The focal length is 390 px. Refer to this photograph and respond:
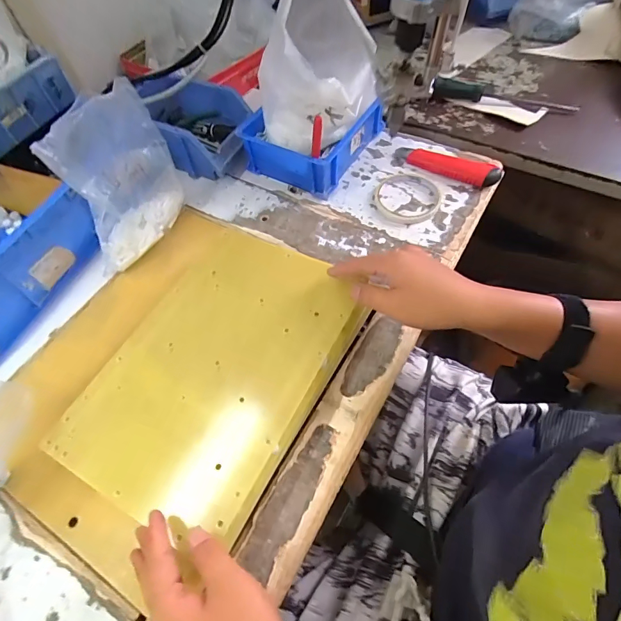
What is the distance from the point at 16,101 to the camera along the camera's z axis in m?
0.465

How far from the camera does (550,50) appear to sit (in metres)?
0.713

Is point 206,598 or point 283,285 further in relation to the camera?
point 283,285

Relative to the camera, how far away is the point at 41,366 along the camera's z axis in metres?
0.443

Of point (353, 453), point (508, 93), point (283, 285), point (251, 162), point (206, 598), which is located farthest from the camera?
point (508, 93)

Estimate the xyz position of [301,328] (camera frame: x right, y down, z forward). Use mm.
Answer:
(-9, 18, 399)

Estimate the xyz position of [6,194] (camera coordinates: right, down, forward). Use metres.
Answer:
(-0.441, -0.168, 0.571)

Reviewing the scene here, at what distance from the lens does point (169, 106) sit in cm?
61.9

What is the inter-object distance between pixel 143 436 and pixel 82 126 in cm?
30.9

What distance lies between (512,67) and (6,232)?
0.851 metres

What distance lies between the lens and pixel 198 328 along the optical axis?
16.20 inches

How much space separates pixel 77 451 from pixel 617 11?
1024mm

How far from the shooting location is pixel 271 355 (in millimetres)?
387

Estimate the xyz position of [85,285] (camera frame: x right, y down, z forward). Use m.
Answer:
(-0.281, -0.032, 0.491)

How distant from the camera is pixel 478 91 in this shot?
0.654 metres

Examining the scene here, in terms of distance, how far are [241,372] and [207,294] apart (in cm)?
10.4

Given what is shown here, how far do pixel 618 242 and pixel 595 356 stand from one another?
64.9 cm

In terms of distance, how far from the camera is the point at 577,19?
2.267ft

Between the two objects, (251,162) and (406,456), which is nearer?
(406,456)

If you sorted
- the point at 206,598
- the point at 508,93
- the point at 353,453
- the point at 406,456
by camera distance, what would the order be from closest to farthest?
the point at 206,598 → the point at 353,453 → the point at 406,456 → the point at 508,93

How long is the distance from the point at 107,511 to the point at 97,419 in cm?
8.4

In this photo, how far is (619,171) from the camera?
55.9cm

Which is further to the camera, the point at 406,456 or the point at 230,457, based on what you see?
the point at 406,456
